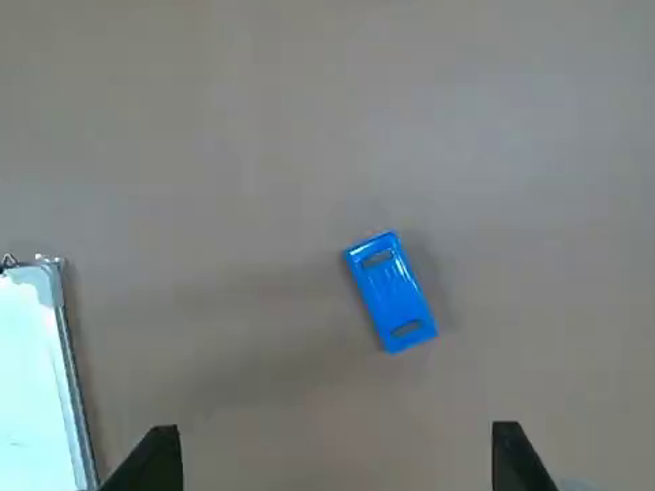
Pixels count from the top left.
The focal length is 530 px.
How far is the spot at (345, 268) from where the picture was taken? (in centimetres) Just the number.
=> 52.6
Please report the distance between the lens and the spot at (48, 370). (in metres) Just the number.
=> 0.563
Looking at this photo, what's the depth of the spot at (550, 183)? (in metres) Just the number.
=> 0.493
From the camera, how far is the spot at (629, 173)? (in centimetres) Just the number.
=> 48.2
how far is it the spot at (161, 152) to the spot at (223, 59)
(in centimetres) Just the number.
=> 11.1
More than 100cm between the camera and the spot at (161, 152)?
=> No.
